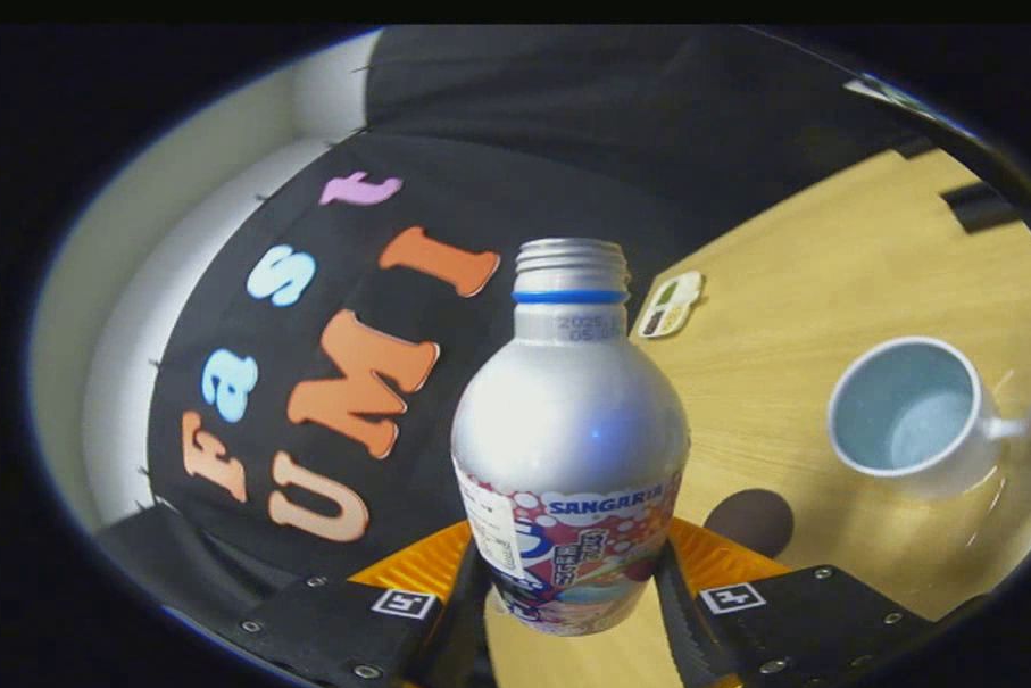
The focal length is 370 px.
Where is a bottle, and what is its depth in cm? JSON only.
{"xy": [570, 431], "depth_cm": 7.4}
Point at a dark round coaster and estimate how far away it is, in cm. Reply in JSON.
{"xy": [751, 516], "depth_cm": 20.3}
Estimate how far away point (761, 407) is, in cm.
24.7
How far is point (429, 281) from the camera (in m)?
0.698
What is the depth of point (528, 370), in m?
0.081
